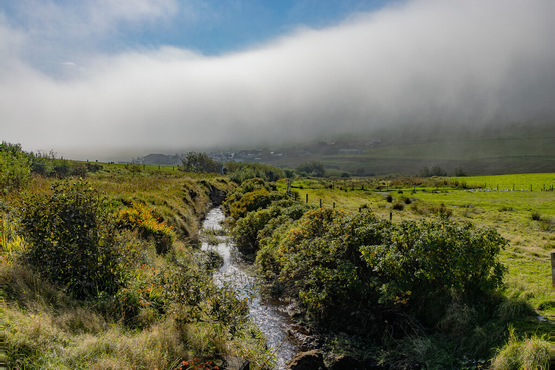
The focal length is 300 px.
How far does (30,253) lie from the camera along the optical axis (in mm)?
7574

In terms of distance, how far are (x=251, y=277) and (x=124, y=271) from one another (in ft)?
27.3

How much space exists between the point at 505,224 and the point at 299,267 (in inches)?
784

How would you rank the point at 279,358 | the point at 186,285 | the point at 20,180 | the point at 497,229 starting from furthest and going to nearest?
the point at 497,229
the point at 20,180
the point at 279,358
the point at 186,285

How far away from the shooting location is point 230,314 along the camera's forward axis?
24.6ft

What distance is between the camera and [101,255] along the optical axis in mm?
8047

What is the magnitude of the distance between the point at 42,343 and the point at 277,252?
10.3 metres

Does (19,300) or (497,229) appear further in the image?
(497,229)

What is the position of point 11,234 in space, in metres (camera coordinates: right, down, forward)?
(-7.59, 1.42, 8.43)

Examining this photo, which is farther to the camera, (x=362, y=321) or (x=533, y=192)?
(x=533, y=192)

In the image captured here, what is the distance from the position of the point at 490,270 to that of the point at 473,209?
2429 centimetres

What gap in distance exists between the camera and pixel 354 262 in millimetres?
11664

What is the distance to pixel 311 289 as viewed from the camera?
11.4 meters

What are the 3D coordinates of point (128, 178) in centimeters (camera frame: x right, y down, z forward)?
(-1941, -85, 3838)

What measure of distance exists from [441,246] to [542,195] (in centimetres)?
4200

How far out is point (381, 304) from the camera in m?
10.7

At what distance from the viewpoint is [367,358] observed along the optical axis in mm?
9375

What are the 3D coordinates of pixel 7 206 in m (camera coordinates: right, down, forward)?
(-8.42, 0.66, 9.20)

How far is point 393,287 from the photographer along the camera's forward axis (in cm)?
941

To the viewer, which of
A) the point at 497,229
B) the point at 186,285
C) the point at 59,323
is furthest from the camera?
the point at 497,229

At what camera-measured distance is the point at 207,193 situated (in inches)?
1673

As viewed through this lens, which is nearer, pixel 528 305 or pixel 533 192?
pixel 528 305

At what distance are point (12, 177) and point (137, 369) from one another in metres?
14.6
